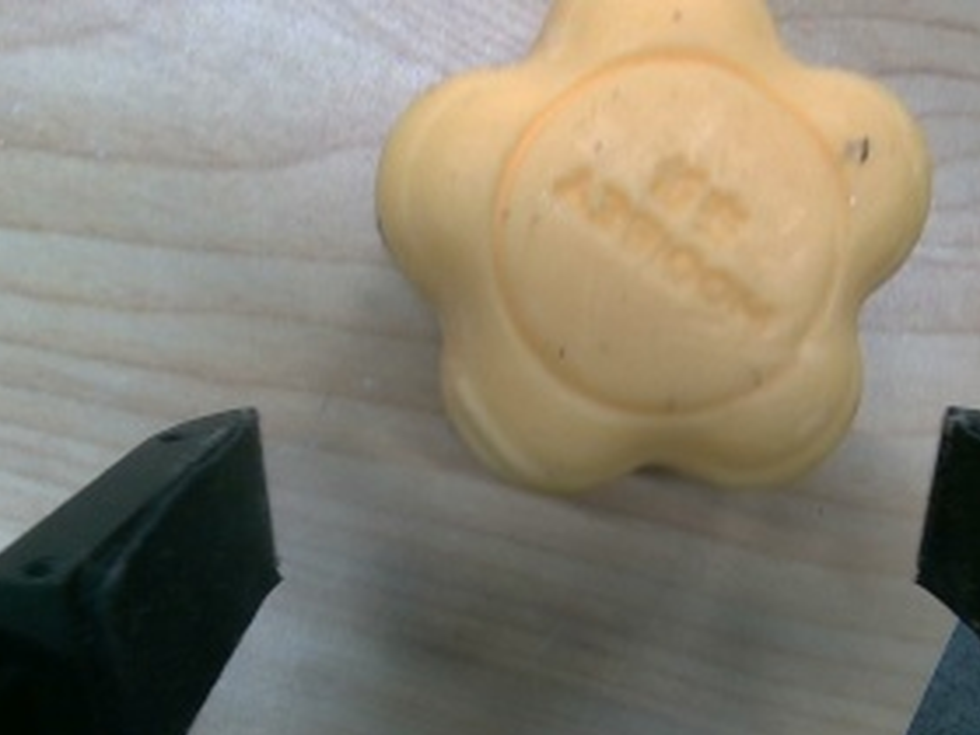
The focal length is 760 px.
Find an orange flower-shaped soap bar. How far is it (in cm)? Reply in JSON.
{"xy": [652, 190], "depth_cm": 8.1}
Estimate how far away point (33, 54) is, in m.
0.107
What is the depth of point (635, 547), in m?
0.123
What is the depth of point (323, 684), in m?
0.123
